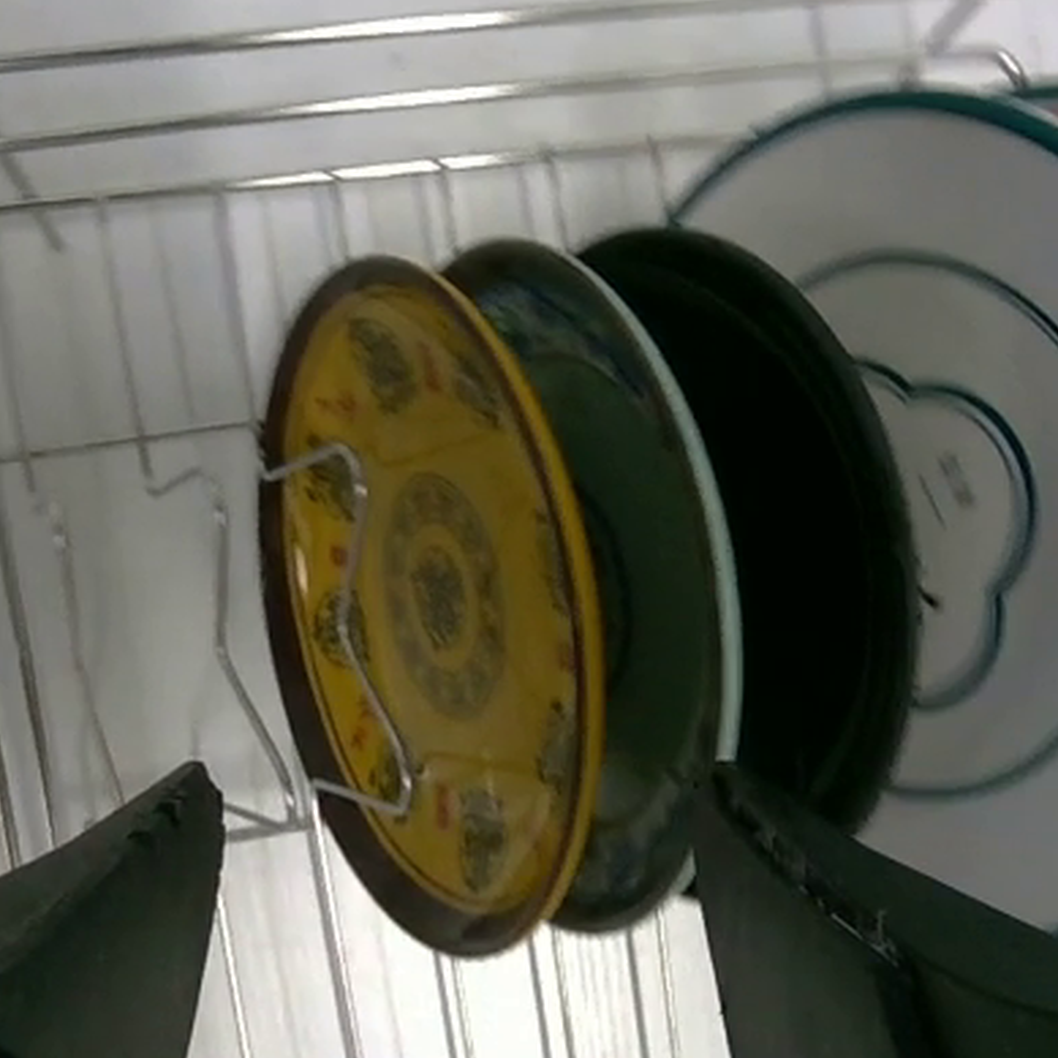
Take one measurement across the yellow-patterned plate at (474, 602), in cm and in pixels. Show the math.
Actual size ≈ 14.7 cm
Edge pixels: (352, 264), (509, 943)
Size in the image = √((509 − 352)² + (943 − 264)²) = 697 px
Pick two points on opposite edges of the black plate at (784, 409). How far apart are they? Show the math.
Actual size ≈ 11.5 cm
Edge pixels: (700, 235), (876, 801)
Size in the image = √((876 − 700)² + (801 − 235)²) = 593 px
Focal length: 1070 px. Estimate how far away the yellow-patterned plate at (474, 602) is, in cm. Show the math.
Depth = focal length × actual size ÷ size in the image = 1070 × 14.7 ÷ 697 = 22.6 cm
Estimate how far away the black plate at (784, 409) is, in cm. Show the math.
Depth = focal length × actual size ÷ size in the image = 1070 × 11.5 ÷ 593 = 20.8 cm
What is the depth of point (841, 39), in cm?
31.8
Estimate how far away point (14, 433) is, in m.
0.293
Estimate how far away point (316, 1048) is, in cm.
31.5
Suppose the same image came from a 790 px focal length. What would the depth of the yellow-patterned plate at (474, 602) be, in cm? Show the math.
Depth = focal length × actual size ÷ size in the image = 790 × 14.7 ÷ 697 = 16.7 cm
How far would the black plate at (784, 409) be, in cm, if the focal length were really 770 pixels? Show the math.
Depth = focal length × actual size ÷ size in the image = 770 × 11.5 ÷ 593 = 14.9 cm
